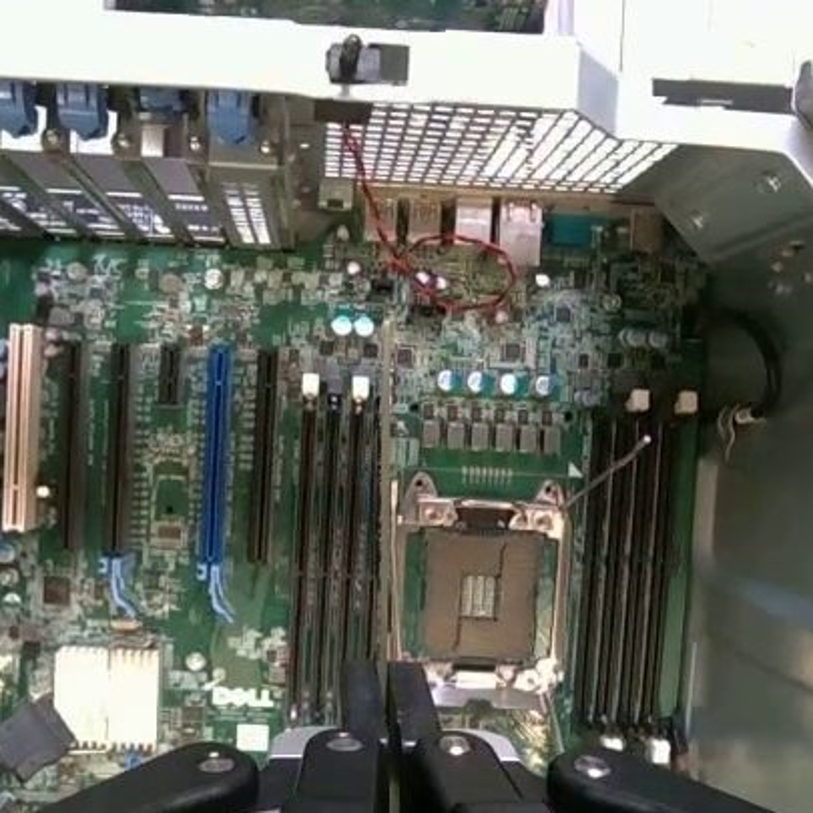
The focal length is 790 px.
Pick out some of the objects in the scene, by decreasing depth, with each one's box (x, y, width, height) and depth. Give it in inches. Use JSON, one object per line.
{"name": "black memory slot", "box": [602, 422, 32, 307], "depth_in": 13.4}
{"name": "black memory slot", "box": [576, 420, 36, 307], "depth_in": 13.4}
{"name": "black memory slot", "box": [622, 424, 40, 307], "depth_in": 13.4}
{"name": "black memory slot", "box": [642, 424, 37, 301], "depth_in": 13.3}
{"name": "black memory slot", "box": [359, 399, 22, 259], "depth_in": 13.3}
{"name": "black memory slot", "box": [333, 401, 32, 271], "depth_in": 13.2}
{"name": "black memory slot", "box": [311, 393, 32, 328], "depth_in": 13.2}
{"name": "black memory slot", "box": [287, 401, 30, 312], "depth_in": 13.1}
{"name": "thin red wire", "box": [343, 124, 175, 191], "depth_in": 13.0}
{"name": "black memory slot", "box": [247, 349, 32, 215], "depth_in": 13.0}
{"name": "blue expansion slot", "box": [199, 343, 34, 225], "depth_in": 13.0}
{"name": "black memory slot", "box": [102, 343, 30, 213], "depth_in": 13.0}
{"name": "black memory slot", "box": [60, 341, 30, 211], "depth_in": 12.8}

